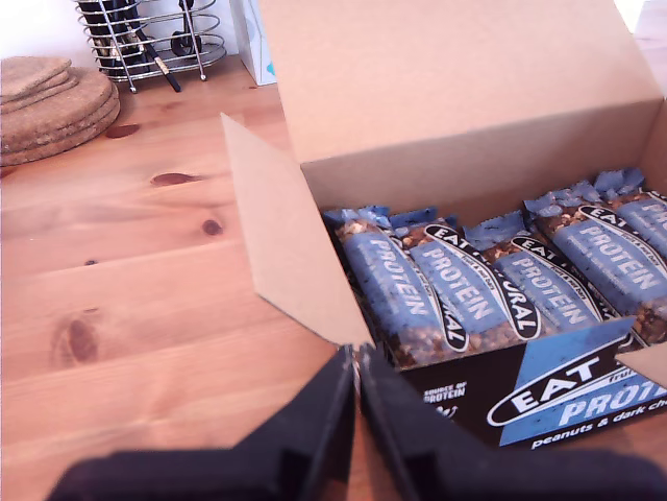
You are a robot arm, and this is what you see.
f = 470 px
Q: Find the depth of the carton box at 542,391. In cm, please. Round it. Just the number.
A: 18
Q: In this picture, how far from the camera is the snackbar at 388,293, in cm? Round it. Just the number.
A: 23
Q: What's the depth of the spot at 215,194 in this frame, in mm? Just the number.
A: 400
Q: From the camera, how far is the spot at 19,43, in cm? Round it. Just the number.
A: 60
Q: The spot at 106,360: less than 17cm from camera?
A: No.
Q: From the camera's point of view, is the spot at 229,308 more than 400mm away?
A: No.
